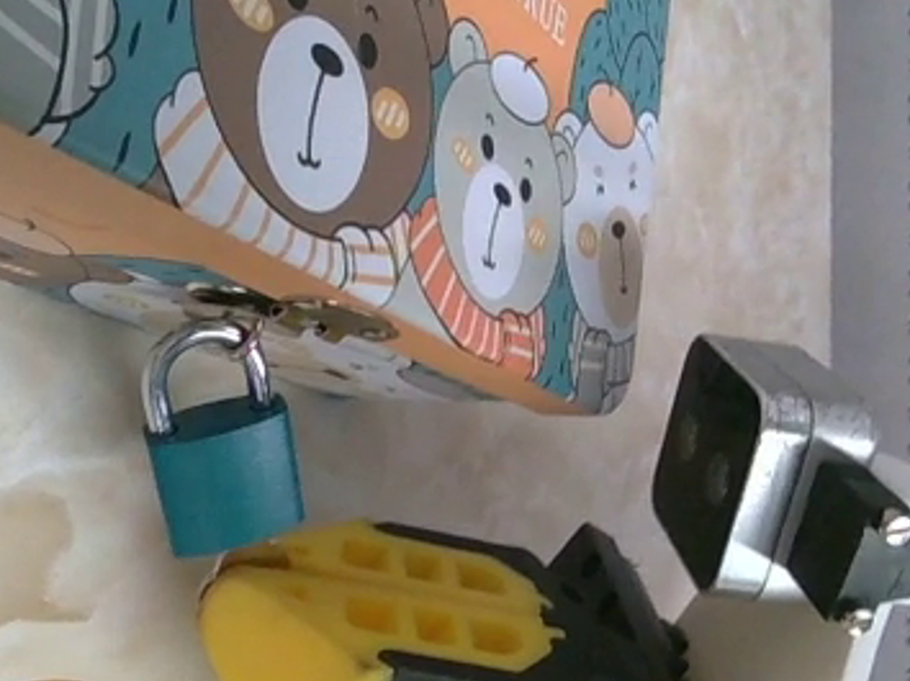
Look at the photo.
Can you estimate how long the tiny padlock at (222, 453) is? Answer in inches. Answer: 1.5 in
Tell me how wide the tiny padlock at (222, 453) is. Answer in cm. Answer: 2.3 cm
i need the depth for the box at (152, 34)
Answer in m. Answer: 0.113 m
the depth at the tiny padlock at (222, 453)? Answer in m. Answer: 0.167 m
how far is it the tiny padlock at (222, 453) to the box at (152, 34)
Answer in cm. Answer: 7.5 cm
